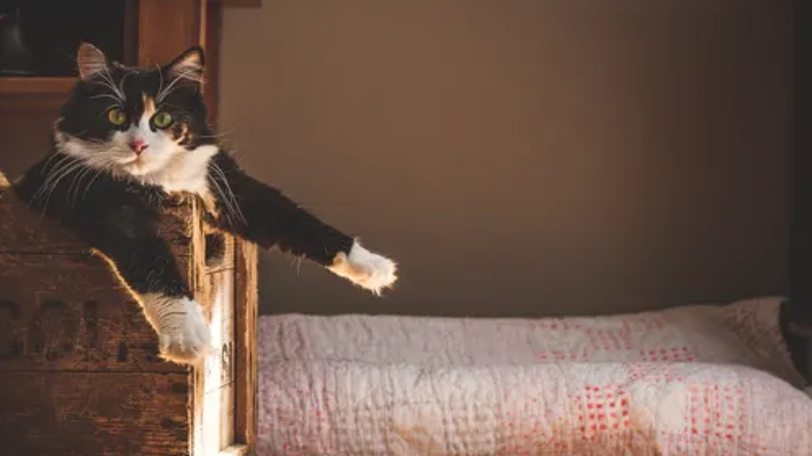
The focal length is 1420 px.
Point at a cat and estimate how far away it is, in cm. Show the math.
Position in the image: (159, 164)
Edges: (61, 111), (378, 291)
Span in pixels = √((378 - 61)² + (291 - 111)²) = 365 px
Actual span ≈ 27.0 cm
Distance from the camera = focal length · actual span / span in pixels = 1420 · 27.0 / 365 = 105.0 cm
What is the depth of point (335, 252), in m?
1.067
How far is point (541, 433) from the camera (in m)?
1.251
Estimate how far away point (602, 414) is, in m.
1.251
